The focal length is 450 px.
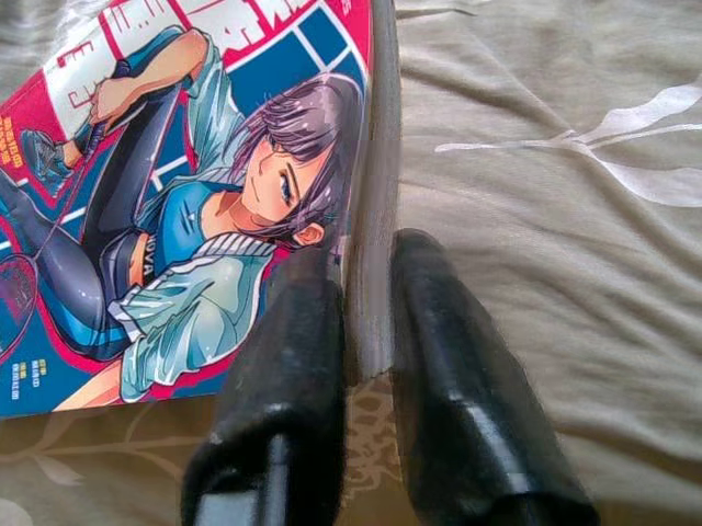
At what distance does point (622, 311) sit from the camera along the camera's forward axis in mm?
178

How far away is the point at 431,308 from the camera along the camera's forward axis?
6.6 cm

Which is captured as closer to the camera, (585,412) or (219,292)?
(219,292)

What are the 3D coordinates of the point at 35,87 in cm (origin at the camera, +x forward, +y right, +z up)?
(19.5, -13.9, 7.7)

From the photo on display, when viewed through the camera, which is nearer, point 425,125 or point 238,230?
point 238,230

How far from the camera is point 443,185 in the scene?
19.1cm

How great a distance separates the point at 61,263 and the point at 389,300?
0.15 metres

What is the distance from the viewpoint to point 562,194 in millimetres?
192

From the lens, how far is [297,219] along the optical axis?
126 mm

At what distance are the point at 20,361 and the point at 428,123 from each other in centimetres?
19.4

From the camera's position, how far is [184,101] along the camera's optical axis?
0.531ft

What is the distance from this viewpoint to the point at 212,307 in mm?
136

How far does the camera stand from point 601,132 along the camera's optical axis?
0.652 ft

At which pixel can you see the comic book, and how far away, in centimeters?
(199, 198), 15.1 centimeters

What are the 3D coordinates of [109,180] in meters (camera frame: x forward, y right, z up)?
(0.172, -0.094, 0.031)

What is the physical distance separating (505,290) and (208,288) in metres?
0.12

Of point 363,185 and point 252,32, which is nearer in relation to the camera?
point 363,185
